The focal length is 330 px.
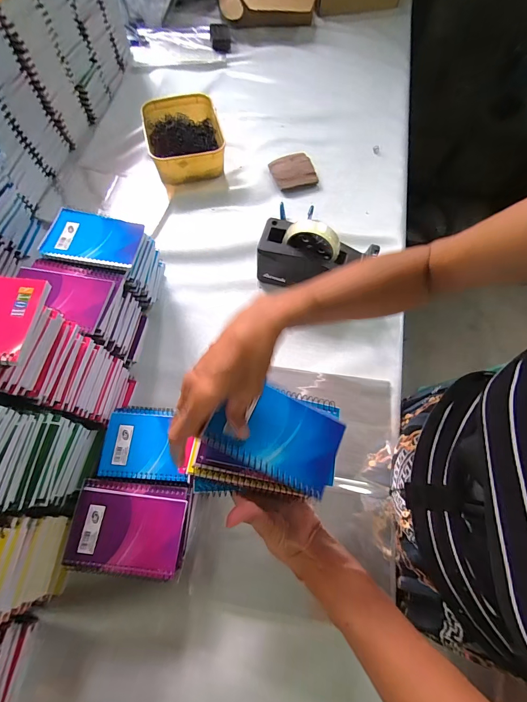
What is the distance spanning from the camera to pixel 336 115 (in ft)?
2.760

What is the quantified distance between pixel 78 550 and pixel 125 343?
272mm

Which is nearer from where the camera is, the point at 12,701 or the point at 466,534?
the point at 466,534

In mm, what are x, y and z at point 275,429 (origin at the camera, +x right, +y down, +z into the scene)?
(12, 78, 328)

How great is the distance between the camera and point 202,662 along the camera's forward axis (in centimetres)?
39.9

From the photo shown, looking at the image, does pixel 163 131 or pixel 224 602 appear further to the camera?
pixel 163 131

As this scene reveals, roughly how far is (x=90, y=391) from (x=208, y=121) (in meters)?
0.710

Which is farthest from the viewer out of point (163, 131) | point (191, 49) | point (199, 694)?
point (191, 49)

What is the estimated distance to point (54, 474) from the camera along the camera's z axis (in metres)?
0.355

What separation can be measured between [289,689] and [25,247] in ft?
2.716

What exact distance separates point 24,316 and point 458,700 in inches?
18.70

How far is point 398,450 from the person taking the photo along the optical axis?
42.5 centimetres

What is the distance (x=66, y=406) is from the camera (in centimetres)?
37.6

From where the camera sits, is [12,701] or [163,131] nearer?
[12,701]

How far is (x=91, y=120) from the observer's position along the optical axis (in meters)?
0.795

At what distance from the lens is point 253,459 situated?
12.30 inches

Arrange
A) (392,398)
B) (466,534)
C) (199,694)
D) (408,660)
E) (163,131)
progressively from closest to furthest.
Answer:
(408,660)
(466,534)
(199,694)
(392,398)
(163,131)

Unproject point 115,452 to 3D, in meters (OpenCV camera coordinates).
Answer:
(-0.195, 0.133, 0.431)

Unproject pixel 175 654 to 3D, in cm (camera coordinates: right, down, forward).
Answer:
(-10.6, 36.7, 40.4)

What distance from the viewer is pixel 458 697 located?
0.266m

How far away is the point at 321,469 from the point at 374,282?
0.191 meters

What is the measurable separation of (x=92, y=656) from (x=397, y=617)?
37.0cm

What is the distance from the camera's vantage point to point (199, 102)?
75.2 centimetres
